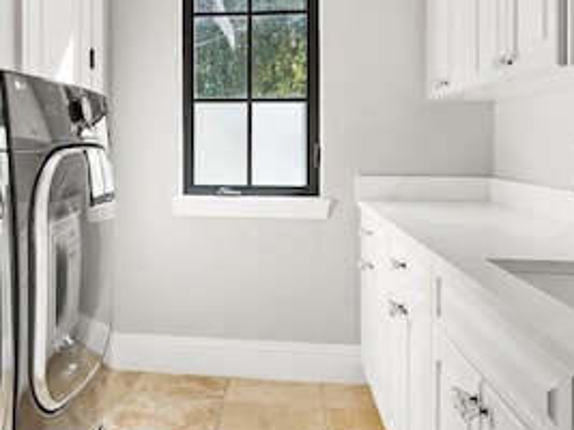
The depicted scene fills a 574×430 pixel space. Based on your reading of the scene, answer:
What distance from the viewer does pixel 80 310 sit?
5.02 feet

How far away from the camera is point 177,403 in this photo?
9.83 ft

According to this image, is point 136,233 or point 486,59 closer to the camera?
point 486,59

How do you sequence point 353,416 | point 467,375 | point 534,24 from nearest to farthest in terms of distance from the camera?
point 467,375, point 534,24, point 353,416

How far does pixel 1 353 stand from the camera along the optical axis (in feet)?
3.53

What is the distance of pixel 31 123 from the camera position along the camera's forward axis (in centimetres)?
123

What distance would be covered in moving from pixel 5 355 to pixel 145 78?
2.32 meters

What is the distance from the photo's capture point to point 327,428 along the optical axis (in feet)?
9.30

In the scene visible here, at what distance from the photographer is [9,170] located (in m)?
1.12

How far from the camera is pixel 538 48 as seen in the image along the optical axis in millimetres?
1931

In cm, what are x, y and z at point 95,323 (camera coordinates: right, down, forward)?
(-48, 27, 166)

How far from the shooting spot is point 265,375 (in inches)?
133

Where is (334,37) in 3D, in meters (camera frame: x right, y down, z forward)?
(0.21, -0.85, 3.20)

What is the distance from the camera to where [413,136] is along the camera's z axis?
3249mm

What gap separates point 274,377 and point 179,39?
170 cm

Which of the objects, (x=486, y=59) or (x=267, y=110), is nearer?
(x=486, y=59)

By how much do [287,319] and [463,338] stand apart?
1857mm

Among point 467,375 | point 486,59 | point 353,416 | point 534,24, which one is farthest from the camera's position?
point 353,416

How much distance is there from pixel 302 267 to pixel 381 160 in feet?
2.09

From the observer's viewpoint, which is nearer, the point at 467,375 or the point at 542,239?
the point at 467,375

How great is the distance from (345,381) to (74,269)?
6.98ft

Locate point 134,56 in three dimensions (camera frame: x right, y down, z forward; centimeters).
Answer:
(-76, -78, 320)

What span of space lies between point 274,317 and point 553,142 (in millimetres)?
1480
